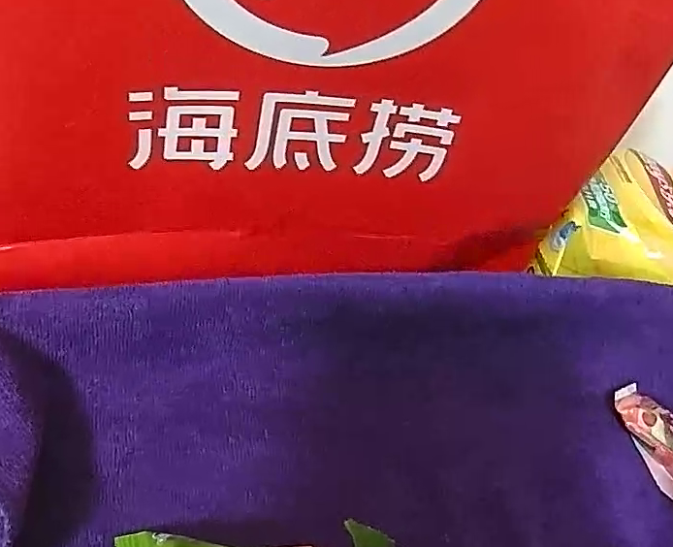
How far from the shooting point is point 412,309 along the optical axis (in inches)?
8.41

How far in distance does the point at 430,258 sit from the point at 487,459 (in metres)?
0.07

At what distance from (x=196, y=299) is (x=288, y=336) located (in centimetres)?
3.5

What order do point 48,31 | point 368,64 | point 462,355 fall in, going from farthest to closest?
1. point 462,355
2. point 368,64
3. point 48,31

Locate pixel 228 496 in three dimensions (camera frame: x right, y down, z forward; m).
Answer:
(-0.033, 0.067, 0.172)

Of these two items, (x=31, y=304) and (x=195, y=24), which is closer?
(x=195, y=24)

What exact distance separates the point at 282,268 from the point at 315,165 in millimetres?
41

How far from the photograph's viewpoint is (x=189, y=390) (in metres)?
0.19

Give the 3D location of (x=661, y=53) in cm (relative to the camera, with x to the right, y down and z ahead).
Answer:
(10.0, -7.6, 16.0)

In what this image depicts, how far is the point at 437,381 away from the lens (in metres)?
0.22

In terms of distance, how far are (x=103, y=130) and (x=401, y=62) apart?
80 mm

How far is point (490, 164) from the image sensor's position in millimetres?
188

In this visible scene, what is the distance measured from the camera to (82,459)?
6.55 inches

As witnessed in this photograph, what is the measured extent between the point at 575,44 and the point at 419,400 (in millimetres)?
134

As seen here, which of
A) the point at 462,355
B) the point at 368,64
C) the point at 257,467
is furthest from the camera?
the point at 462,355

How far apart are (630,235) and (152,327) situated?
0.22 meters

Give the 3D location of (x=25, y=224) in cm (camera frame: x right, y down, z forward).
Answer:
(-9.2, -1.9, 16.3)

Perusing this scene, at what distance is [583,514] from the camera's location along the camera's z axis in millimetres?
196

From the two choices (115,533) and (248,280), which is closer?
(115,533)

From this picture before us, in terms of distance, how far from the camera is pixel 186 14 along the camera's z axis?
0.13m

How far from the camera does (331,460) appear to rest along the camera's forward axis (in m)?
0.19

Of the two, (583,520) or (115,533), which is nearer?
(115,533)

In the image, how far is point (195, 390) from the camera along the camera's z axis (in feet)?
0.63
